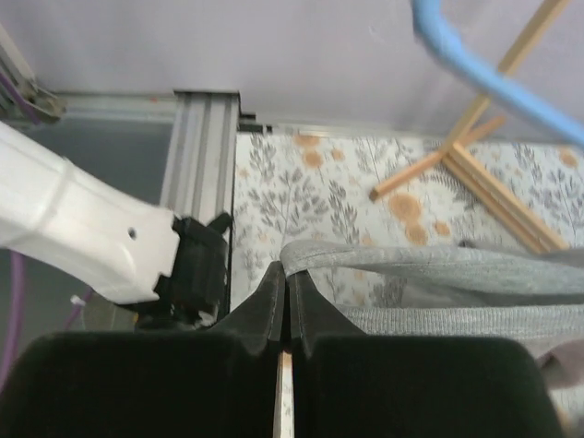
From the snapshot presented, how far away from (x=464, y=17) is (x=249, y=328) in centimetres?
50.4

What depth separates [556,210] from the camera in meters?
0.511

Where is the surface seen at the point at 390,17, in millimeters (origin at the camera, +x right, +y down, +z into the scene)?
(121, -246, 443)

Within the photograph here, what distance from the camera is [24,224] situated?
187 mm

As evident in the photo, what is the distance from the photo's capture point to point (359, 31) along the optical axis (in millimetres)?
458

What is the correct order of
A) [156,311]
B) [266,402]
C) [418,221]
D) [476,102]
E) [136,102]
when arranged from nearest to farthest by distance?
[266,402], [156,311], [476,102], [418,221], [136,102]

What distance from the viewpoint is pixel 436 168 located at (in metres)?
0.524

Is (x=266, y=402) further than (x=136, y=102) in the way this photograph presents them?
No

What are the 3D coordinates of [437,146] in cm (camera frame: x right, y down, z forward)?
(21.9, -11.0, 54.5)

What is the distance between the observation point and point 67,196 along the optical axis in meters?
0.204

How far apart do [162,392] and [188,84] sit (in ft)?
1.820

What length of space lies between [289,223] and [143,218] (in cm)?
23.0

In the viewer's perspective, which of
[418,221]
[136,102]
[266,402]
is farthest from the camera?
[136,102]

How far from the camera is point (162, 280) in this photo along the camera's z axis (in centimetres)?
25.2

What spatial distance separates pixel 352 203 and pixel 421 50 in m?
0.225

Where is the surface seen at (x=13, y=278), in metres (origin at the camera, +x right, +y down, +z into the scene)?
(-0.298, 0.064, 0.382)

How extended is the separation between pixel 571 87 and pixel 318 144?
0.387 metres

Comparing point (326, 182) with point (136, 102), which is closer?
point (326, 182)

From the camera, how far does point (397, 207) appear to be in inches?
19.04

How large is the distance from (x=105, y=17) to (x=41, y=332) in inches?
14.40

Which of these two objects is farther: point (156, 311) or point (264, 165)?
point (264, 165)

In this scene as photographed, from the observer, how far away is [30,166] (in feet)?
0.621

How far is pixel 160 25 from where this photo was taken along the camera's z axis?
446 millimetres
